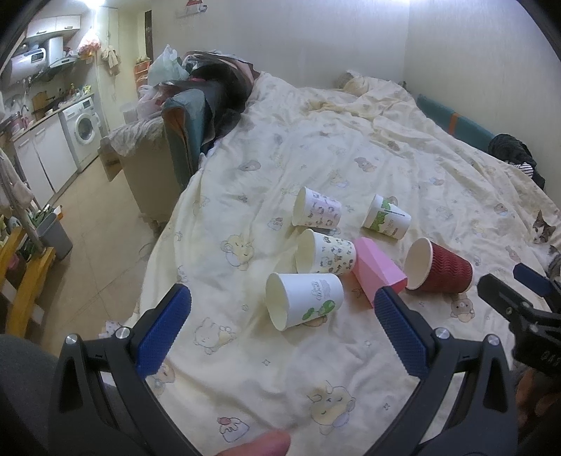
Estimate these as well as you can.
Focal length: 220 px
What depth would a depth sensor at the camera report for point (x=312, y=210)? 34.5 cm
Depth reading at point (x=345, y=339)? 23.8 cm
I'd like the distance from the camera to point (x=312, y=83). 137.7 cm
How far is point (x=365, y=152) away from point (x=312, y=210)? 41.1 cm
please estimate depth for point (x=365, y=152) 62.5 cm
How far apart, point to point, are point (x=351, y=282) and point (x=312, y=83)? 158.8 cm
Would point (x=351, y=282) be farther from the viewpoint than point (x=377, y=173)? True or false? False
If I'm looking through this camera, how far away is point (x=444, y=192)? 49.1 cm
